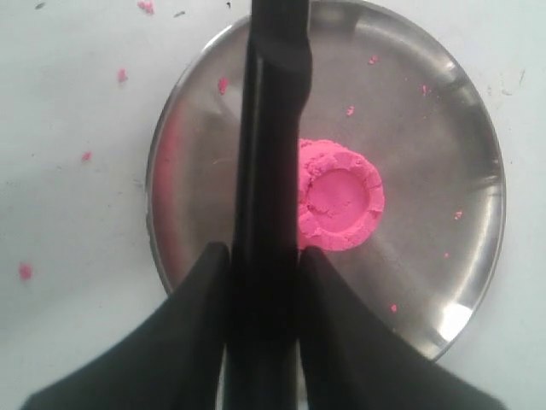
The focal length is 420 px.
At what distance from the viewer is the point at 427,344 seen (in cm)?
30.7

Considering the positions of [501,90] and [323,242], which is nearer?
[323,242]

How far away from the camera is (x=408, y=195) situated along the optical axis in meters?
0.321

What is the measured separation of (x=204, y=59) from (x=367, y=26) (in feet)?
0.402

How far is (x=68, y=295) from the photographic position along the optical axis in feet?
0.807

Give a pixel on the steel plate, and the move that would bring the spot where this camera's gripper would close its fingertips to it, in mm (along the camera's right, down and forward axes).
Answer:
[444,145], offset (137, -63, 215)

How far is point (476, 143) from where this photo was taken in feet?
1.106

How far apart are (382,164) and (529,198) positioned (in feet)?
0.486

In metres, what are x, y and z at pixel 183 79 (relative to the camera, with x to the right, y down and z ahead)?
(-0.058, -0.070, 0.279)

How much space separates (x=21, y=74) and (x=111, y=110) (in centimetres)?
5.4

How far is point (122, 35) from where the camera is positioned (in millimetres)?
277

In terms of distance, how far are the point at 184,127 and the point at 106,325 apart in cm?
12.9

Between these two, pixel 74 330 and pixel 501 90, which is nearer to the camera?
pixel 74 330

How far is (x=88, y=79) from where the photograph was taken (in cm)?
26.6

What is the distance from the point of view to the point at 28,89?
0.255 metres

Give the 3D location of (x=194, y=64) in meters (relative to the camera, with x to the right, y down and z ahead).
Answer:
(-0.052, -0.081, 0.284)

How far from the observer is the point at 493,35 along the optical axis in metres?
0.379
